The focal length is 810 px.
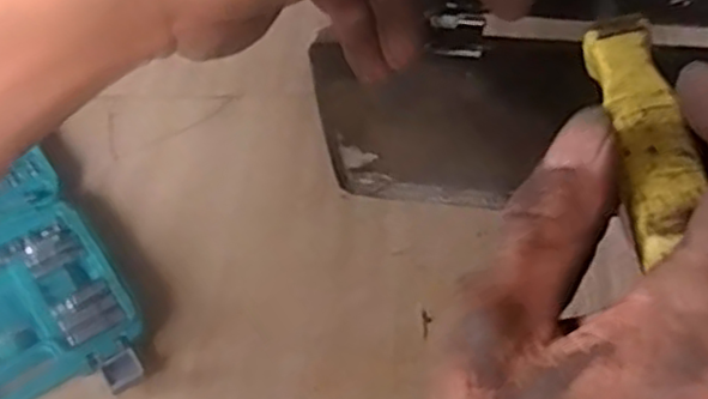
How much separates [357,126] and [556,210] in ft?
0.715

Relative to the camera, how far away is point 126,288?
73.0 cm

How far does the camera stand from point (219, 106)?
2.957 ft

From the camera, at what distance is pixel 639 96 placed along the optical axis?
0.215m

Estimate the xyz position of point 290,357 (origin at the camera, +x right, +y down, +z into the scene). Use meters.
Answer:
(-0.054, 0.137, 0.692)

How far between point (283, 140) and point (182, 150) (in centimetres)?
10.6

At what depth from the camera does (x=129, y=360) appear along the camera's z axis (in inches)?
27.09

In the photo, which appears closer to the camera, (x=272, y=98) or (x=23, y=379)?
(x=23, y=379)

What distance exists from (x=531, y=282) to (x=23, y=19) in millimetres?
158

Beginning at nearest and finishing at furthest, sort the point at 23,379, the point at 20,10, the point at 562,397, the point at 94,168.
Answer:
the point at 562,397
the point at 20,10
the point at 23,379
the point at 94,168

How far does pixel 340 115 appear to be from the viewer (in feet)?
1.280

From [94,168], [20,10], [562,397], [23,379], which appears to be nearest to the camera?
[562,397]

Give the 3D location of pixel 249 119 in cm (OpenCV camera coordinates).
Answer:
(-10.9, -8.3, 88.3)

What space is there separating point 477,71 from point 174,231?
49.6 centimetres

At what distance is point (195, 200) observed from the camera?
2.669 feet

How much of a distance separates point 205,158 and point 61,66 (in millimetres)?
604

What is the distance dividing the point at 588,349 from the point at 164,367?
577 millimetres

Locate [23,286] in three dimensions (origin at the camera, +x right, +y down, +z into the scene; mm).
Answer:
(-291, 79, 735)

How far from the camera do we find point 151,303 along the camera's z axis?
72.2 cm

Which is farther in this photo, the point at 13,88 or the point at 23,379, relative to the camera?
the point at 23,379

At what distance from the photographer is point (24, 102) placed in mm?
257

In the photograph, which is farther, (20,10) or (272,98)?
(272,98)

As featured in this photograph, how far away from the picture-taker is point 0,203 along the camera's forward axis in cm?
79.2
